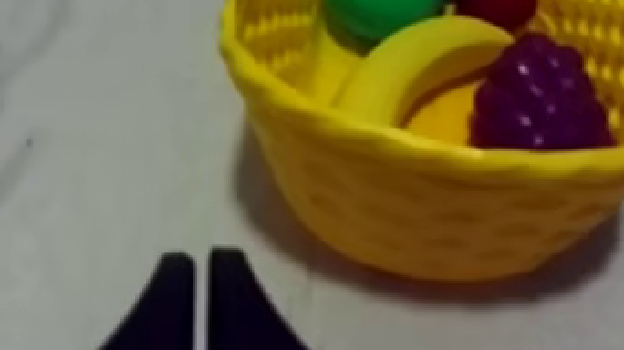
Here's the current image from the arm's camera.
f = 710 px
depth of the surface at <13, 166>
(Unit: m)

Close to 0.322m.

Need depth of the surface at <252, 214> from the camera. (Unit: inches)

About 12.3in.

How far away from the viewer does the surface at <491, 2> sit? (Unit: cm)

Around 35.7cm.

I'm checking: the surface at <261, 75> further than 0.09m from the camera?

yes

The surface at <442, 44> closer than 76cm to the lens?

yes

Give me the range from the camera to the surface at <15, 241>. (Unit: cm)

That's 29.8cm.

